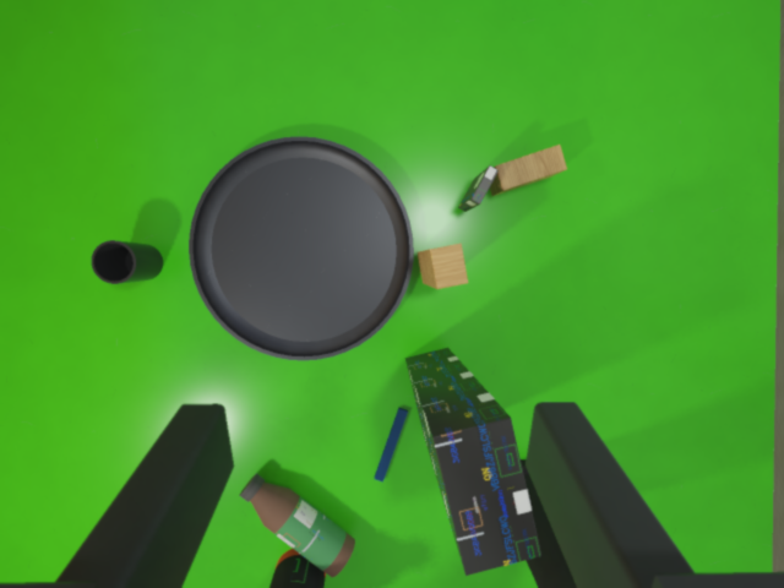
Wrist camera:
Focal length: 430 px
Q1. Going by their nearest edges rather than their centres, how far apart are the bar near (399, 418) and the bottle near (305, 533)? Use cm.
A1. 7.1 cm.

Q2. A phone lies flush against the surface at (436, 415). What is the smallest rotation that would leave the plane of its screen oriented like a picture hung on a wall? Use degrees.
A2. 0°.

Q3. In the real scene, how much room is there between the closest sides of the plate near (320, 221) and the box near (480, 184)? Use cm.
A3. 6.4 cm.

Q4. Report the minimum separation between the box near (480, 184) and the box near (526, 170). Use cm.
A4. 0.7 cm.

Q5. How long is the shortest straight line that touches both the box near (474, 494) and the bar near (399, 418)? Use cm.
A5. 1.2 cm.

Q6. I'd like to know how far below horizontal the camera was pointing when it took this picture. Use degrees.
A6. 85°.

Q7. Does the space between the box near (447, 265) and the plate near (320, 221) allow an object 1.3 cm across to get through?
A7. Nope.

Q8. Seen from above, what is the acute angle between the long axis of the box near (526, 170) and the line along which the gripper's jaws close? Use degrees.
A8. 19°.

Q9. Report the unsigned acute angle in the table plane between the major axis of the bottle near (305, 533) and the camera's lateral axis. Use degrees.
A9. 40°.

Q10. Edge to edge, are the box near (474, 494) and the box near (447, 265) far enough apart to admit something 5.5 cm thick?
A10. Yep.

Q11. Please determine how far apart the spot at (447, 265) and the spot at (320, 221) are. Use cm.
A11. 18.5 cm.

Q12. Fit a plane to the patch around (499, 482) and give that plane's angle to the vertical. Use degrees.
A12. 90°.

